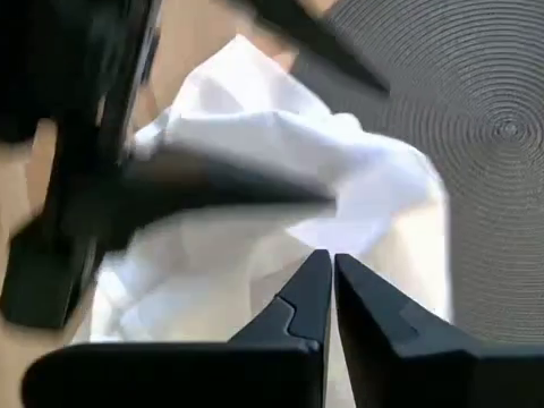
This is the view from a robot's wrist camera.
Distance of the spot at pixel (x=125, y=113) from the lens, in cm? That's 11.9 cm.
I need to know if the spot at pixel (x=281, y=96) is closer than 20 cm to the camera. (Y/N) N
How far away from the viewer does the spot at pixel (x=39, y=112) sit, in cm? Close to 10.9 cm.
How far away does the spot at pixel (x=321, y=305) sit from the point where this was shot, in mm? About 70 mm.
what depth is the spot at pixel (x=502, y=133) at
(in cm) It's about 28.5 cm away.
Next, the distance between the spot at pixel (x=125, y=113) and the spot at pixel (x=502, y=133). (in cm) 28.8 cm
